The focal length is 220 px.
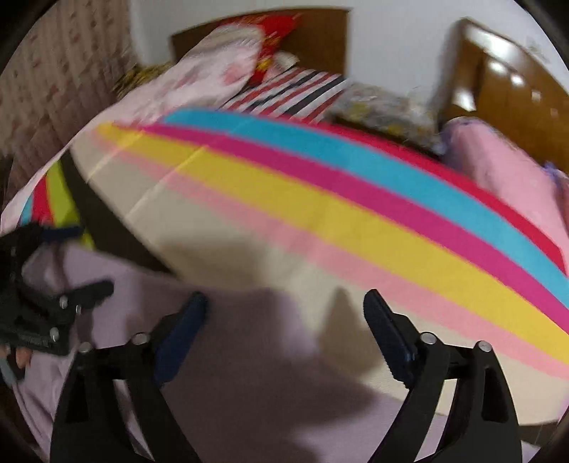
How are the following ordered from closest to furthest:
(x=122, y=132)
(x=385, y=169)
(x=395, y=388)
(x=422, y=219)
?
(x=395, y=388), (x=422, y=219), (x=385, y=169), (x=122, y=132)

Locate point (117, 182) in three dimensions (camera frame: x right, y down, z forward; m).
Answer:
(-0.222, -0.072, 0.223)

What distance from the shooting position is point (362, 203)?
7.45 inches

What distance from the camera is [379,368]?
11.2 cm

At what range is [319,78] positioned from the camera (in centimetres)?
98.6

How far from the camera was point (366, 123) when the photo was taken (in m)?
0.86

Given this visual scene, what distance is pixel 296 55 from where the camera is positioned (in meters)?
1.04

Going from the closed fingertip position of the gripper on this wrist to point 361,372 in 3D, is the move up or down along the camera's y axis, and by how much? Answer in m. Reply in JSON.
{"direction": "down", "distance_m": 0.047}

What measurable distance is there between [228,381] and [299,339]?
50 mm

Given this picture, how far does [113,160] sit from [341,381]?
401 millimetres

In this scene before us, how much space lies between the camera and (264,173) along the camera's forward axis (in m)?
0.21

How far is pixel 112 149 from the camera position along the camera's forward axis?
280 mm

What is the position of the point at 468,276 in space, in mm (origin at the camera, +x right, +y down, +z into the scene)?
(160, 35, 143)

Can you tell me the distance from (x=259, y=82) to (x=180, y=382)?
1168mm

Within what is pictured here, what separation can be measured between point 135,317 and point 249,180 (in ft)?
0.52

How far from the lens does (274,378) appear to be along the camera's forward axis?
10.7 cm

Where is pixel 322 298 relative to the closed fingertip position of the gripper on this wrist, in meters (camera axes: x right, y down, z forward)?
(0.023, 0.004, 0.012)

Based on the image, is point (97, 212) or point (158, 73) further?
point (158, 73)

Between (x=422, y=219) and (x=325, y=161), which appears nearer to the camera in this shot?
(x=422, y=219)

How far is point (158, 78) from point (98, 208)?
138.7 cm

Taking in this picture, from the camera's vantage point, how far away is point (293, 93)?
33.61 inches

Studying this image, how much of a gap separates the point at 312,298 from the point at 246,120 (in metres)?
0.27

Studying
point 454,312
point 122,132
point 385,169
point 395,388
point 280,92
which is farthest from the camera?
point 280,92

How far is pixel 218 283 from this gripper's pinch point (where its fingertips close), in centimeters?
5.1

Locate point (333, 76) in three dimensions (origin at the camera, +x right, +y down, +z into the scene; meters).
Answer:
(0.272, -0.926, 1.015)

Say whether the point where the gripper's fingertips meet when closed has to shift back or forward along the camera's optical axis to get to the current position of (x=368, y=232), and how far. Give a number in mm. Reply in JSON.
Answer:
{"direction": "forward", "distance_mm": 43}

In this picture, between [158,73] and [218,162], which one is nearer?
[218,162]
